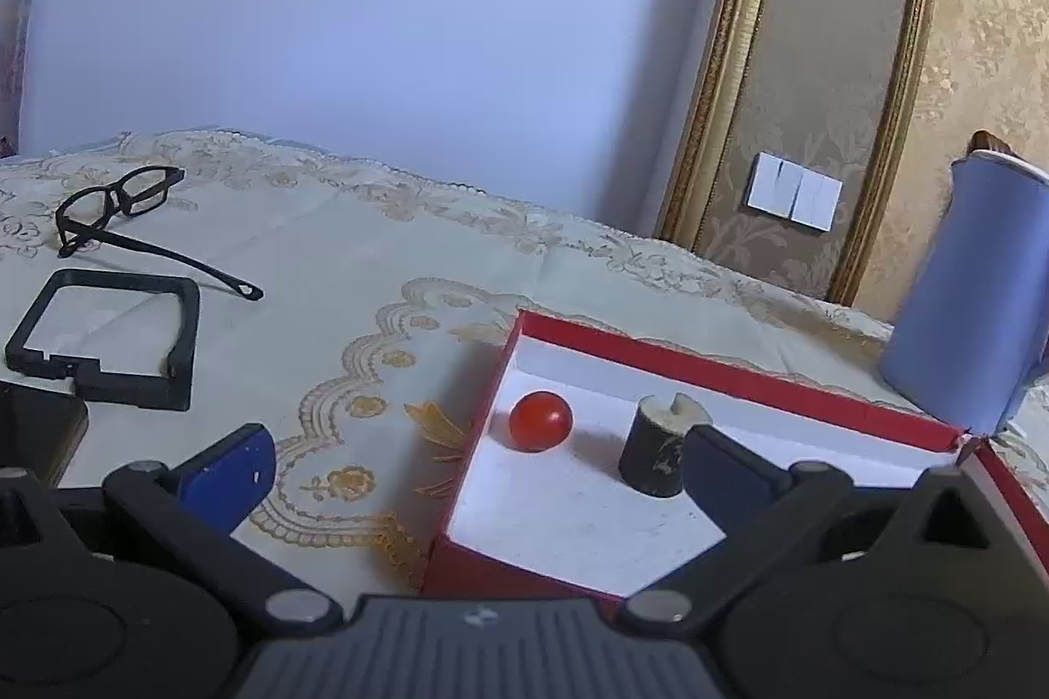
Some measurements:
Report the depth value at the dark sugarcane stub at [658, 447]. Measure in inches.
9.5
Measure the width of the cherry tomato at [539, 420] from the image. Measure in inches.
1.1
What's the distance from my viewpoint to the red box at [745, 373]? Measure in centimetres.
31.9
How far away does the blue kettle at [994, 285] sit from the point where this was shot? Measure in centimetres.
37.5
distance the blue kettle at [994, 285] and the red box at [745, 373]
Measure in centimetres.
28.4
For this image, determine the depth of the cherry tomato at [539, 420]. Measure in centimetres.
26.0
